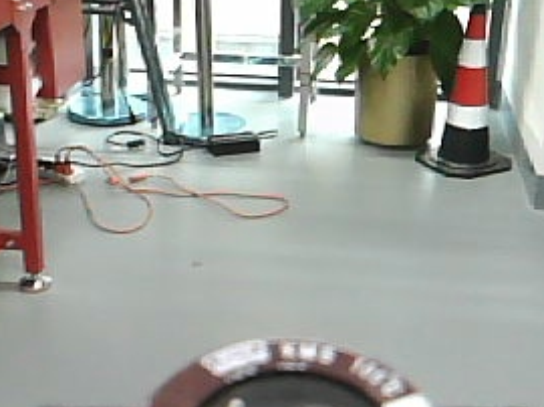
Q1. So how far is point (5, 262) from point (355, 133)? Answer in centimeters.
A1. 143.4 centimeters

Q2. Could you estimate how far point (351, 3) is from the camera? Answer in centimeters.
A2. 328.5 centimeters

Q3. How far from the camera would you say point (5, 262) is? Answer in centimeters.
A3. 262.9 centimeters

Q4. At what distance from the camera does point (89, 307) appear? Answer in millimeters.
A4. 2384 millimeters

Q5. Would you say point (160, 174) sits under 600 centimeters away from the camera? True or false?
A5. true

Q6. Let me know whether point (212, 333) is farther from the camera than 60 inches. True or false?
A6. true

